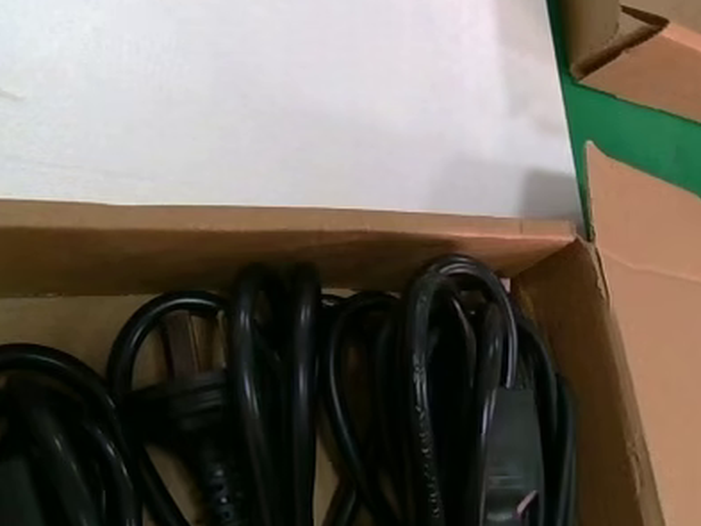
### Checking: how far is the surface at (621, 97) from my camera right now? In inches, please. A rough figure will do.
14 inches.

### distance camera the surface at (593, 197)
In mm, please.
239 millimeters.

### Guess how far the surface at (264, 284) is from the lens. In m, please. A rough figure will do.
0.19 meters.

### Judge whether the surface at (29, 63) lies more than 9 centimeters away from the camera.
Yes.

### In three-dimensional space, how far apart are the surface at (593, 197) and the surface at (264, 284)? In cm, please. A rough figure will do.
12 centimeters.

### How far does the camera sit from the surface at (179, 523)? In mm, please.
180 millimeters.

